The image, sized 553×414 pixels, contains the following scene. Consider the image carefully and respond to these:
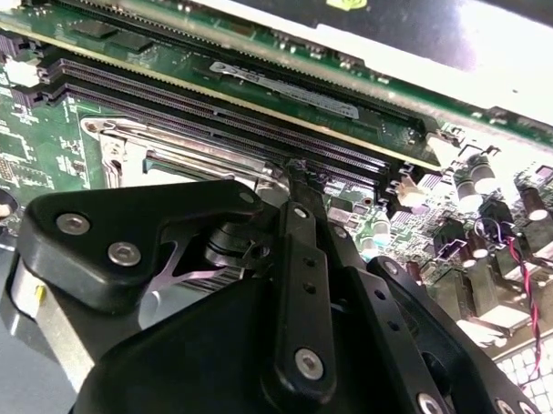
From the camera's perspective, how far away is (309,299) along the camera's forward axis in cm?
7.7

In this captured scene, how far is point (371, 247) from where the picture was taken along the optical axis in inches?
6.81

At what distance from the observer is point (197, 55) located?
117mm

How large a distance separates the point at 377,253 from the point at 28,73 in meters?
0.160

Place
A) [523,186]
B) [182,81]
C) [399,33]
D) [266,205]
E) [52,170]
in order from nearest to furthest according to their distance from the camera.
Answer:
[399,33] < [182,81] < [266,205] < [523,186] < [52,170]

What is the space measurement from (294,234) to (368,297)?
2.8cm

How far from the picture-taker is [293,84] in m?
0.119

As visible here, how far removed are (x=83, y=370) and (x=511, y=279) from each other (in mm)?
171

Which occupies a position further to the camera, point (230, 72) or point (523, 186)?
point (523, 186)

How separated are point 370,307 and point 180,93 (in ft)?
0.333

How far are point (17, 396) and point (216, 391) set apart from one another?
0.634 ft

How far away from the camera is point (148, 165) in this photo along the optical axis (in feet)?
0.524

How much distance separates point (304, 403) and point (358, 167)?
0.106 meters

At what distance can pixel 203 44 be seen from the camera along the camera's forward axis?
12.1 centimetres

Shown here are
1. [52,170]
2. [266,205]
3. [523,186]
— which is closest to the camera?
[266,205]

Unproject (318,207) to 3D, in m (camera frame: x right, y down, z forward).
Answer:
(0.015, 0.000, 0.133)

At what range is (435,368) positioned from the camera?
0.094m

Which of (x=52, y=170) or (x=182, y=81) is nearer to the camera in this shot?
(x=182, y=81)

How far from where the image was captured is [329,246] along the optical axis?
115 millimetres

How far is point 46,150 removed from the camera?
0.173 m

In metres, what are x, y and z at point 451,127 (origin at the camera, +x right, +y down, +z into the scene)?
(0.063, -0.029, 0.131)

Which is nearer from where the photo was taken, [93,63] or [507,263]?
[93,63]

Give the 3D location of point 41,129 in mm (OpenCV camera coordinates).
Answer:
(-108, -36, 163)
